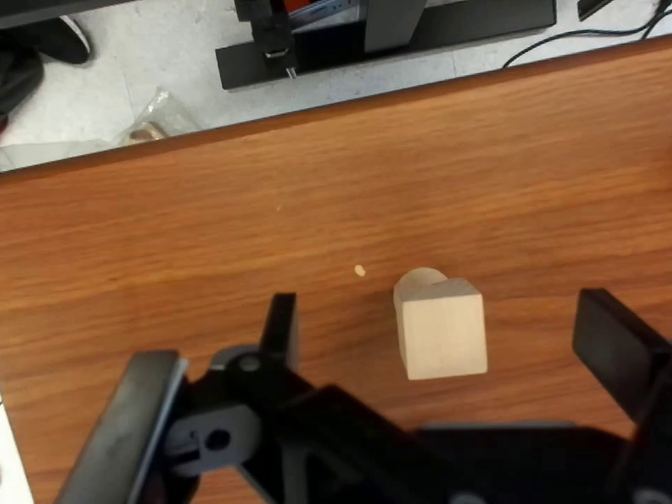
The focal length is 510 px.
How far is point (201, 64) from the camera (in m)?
0.965
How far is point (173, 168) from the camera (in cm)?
24.8
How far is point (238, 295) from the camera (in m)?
0.259
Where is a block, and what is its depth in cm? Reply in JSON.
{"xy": [445, 339], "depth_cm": 21.1}
